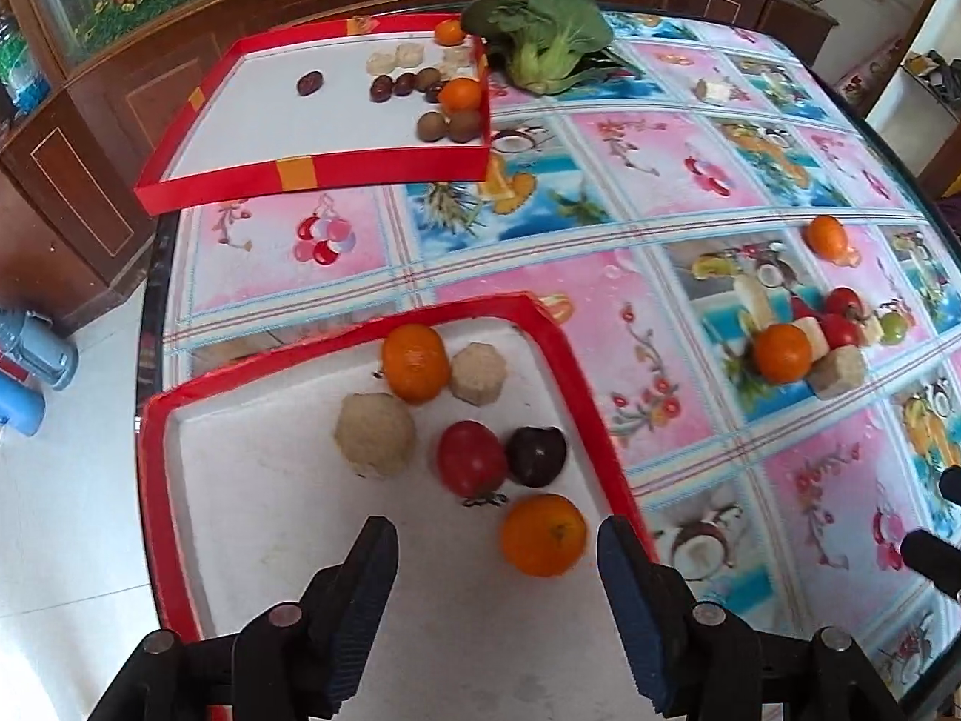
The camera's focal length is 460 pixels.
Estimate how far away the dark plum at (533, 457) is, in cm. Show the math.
Physical span ≈ 2.7 cm
Endpoints: (506, 457), (567, 457)
Span in pixels = 567 - 506 = 61 px
Distance from the camera = focal length × physical span / span in pixels = 460 × 2.7 / 61 = 20.4 cm
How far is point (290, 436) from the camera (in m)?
0.204
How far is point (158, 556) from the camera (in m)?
0.150
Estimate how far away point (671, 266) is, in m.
0.264
